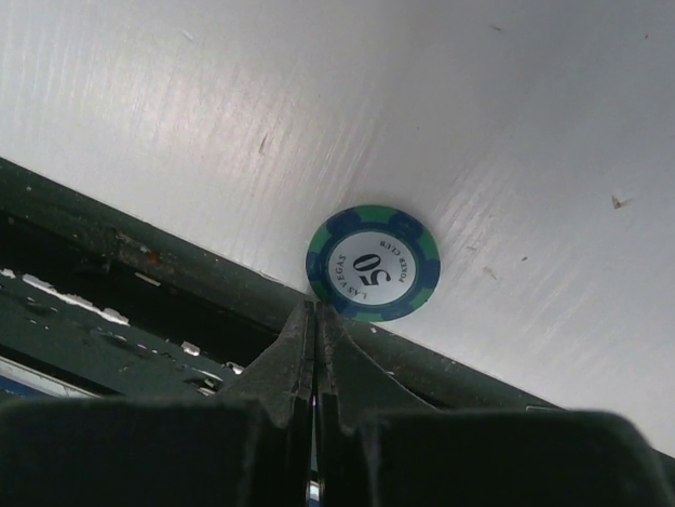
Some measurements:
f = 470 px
Input: Which is nearest the camera out of the spot at (381, 269) and the spot at (647, 139)?
Output: The spot at (647, 139)
Input: The spot at (541, 186) — depth?
Output: 125 mm
Input: What's the camera depth reading for the spot at (616, 28)?
Output: 105 mm
Input: Which is closer to the camera if you compare the spot at (547, 91) and the spot at (556, 282)?
Output: The spot at (547, 91)
Input: camera to the spot at (635, 384) distance pls
Output: 157 mm
Input: What is the true 3D distance from the spot at (635, 384) to the spot at (541, 186)?
Output: 83 mm
